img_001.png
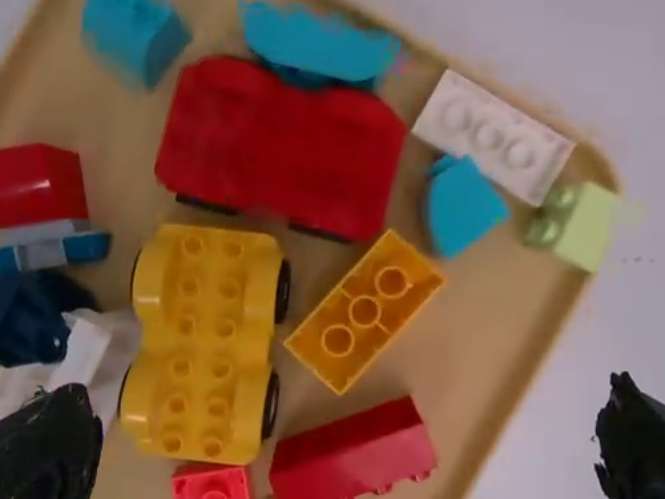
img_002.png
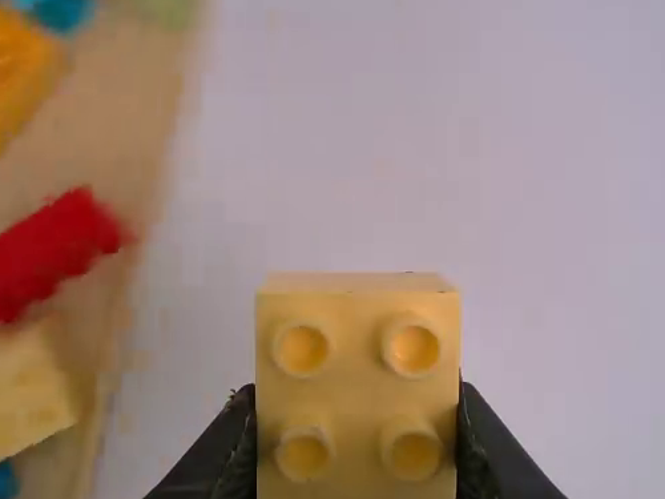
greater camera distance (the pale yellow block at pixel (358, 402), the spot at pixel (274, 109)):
The spot at pixel (274, 109)
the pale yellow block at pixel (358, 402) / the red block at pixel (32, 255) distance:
0.182 m
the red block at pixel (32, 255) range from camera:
0.212 m
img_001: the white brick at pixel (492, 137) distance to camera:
0.224 m
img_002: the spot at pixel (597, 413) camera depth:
0.259 m
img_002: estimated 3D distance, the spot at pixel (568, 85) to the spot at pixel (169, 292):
0.243 m
